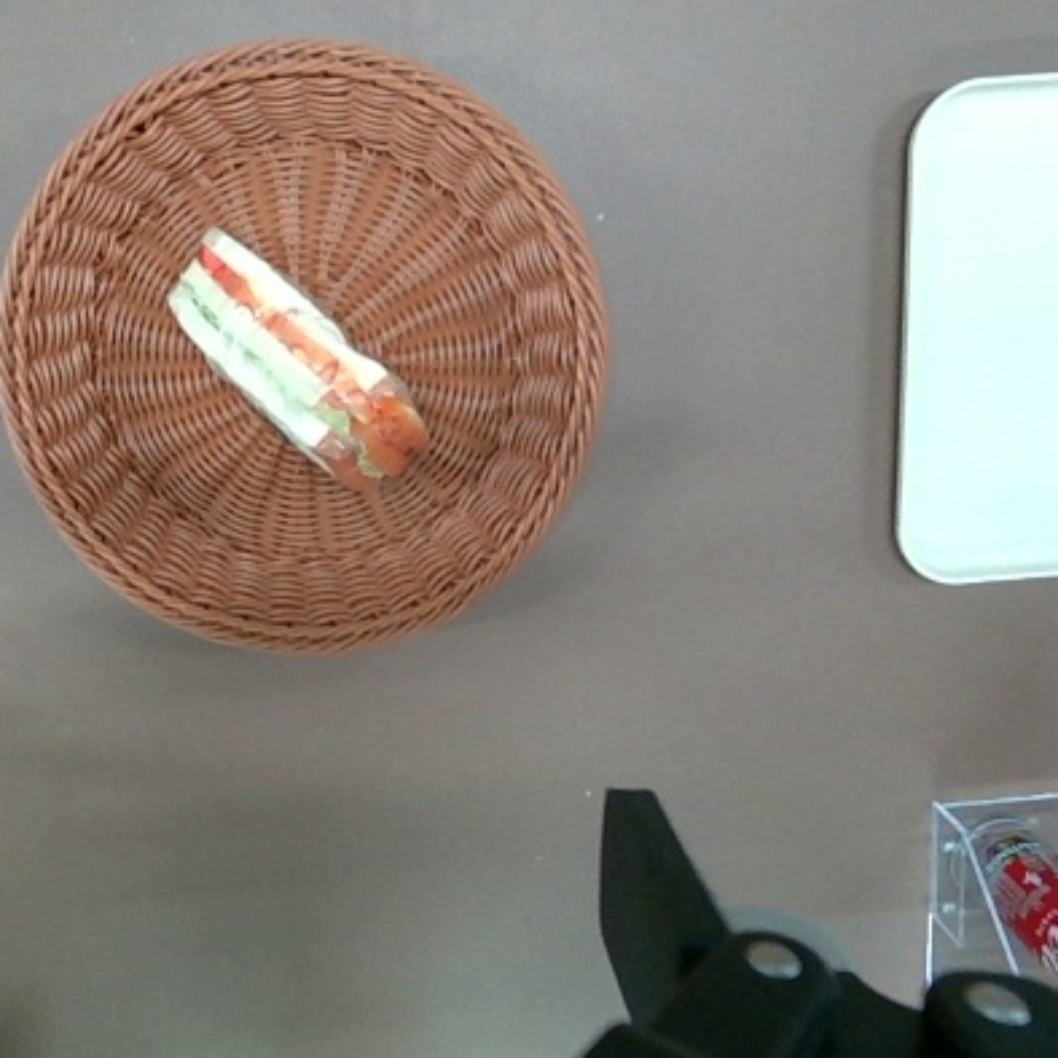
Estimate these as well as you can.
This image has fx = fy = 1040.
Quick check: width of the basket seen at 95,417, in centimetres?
28.9 cm.
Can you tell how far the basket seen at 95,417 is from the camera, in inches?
21.4 in.
